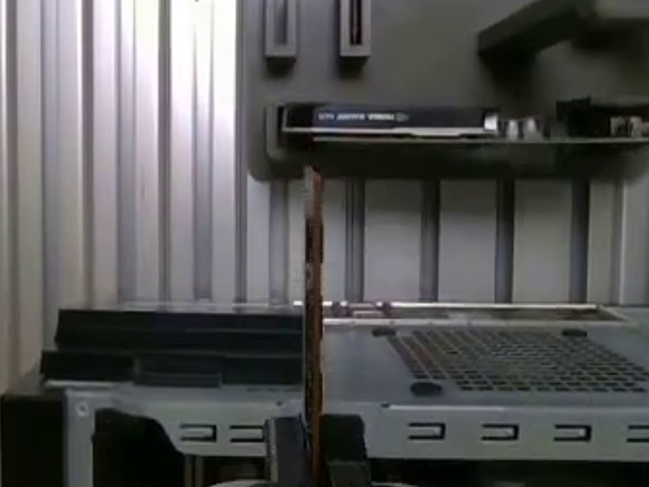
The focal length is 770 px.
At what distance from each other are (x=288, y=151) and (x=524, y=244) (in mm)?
136

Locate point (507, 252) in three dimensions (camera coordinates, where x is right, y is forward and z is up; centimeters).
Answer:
(9.4, 41.0, -0.4)

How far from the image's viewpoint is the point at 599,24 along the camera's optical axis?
0.862 feet

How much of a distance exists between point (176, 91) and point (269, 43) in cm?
5.7

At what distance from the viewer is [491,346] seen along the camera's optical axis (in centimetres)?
31.4

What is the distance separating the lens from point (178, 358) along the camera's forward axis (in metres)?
0.248

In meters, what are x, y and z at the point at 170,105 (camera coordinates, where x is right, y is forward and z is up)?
(-0.079, 0.385, 0.071)

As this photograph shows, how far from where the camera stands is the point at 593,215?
0.413 metres

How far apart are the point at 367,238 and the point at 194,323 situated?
0.525 ft

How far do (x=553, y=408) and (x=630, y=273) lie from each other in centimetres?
20.3

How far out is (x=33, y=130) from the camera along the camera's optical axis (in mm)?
379

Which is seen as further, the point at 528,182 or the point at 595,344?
the point at 528,182

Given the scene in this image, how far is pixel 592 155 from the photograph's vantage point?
405mm

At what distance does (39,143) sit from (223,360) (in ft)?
0.639

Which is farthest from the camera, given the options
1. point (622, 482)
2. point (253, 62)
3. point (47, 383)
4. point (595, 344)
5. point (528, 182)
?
point (528, 182)

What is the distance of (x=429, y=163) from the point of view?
398mm

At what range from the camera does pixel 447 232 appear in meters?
0.406

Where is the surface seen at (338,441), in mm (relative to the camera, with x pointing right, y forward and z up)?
(3, 151, -38)

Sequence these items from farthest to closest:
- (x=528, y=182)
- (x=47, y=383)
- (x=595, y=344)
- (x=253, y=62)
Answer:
1. (x=528, y=182)
2. (x=253, y=62)
3. (x=595, y=344)
4. (x=47, y=383)

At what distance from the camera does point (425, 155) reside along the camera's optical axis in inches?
15.58

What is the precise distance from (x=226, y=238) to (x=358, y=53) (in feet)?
0.376

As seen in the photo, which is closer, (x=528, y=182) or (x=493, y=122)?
(x=493, y=122)

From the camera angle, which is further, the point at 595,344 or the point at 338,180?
the point at 338,180
